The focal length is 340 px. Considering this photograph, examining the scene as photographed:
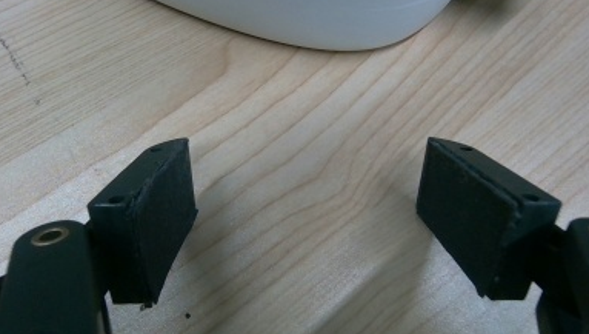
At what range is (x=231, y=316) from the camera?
0.09m

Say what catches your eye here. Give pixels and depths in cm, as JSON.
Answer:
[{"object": "bin", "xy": [303, 16], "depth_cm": 11.9}]

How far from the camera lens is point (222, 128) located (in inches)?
4.59

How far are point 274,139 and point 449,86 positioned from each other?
0.07m

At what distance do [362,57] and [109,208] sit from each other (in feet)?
0.35

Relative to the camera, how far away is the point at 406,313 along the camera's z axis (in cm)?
9.3

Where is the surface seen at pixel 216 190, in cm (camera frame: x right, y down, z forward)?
(-2.5, 0.7, 10.7)

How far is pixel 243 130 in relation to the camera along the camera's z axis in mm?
117

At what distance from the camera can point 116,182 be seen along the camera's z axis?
0.227 feet

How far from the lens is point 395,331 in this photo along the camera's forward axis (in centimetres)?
9.1

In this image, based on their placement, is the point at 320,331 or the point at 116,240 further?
the point at 320,331

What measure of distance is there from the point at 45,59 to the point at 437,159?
0.476 feet

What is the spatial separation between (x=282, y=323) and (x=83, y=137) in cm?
9.0

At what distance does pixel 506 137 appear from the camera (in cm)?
11.9

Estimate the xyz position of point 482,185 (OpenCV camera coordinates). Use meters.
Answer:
(0.039, 0.004, 0.070)

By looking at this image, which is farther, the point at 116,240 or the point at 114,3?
the point at 114,3

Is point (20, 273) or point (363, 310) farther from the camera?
point (363, 310)

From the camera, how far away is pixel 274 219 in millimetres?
103
